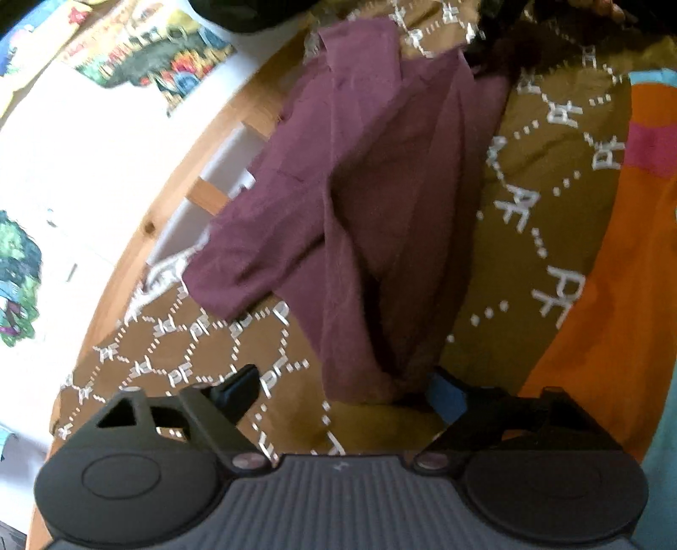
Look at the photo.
From the camera's viewpoint, is the spot at (550, 96) closer in than the spot at (593, 400)?
no

What's the distance to the spot at (545, 380) from the camera position?
11.0 cm

Estimate the real-world distance between the spot at (260, 332) and the spot at (593, 400).
28.0 cm

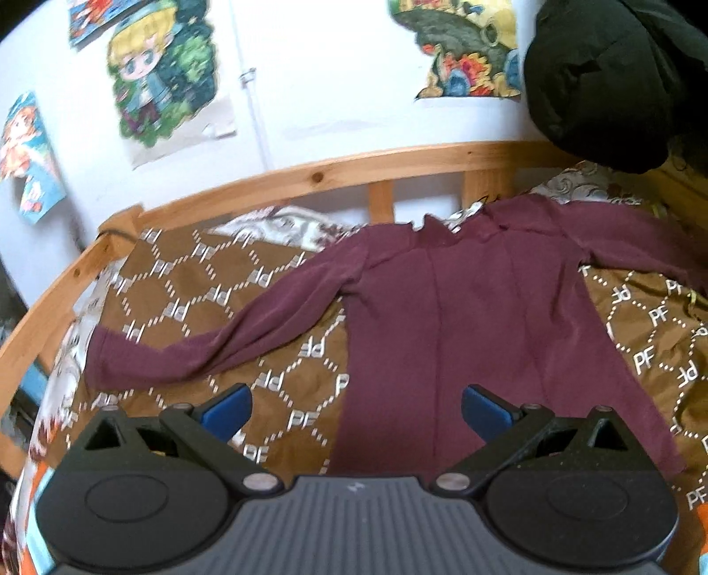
From the camera's viewpoint, is the spot at (182, 65) closer in than the spot at (557, 118)?
no

What's the distance to the spot at (335, 195) from the camera position?
59.3 cm

Estimate the real-world distance between the spot at (182, 65) and the spot at (335, 195).
42.0 cm

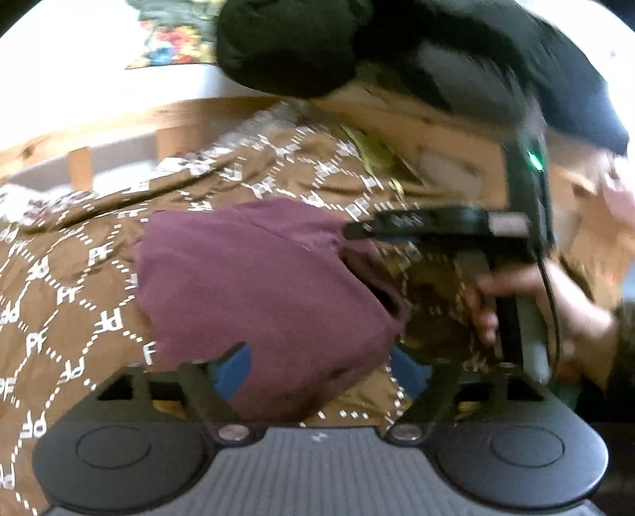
From the camera's viewpoint, is the spot at (215, 69) closer in than the spot at (361, 416)?
no

What's the distance to the spot at (166, 312) from the camera position?
22.6 cm

Estimate the real-world distance between the spot at (361, 416) and the spot at (215, 69).
71.1 cm

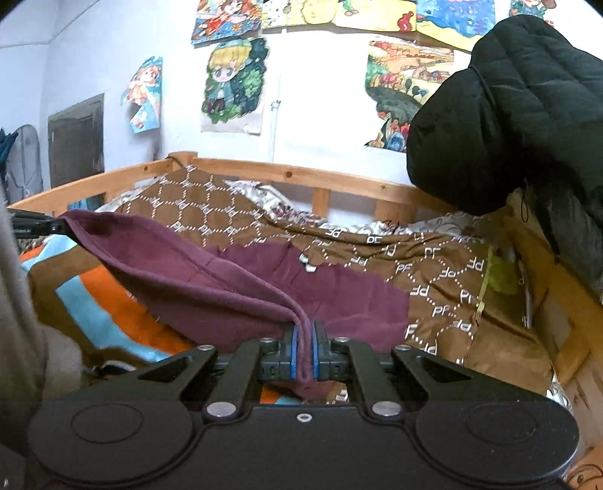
From the camera's viewpoint, is the spot at (492, 162) closer in than the spot at (253, 62)?
yes

What's the distance to the spot at (114, 320) from the camera position?
40.9 cm

Estimate the real-world distance between the spot at (492, 162) and the spot at (253, 62).
80.1 cm

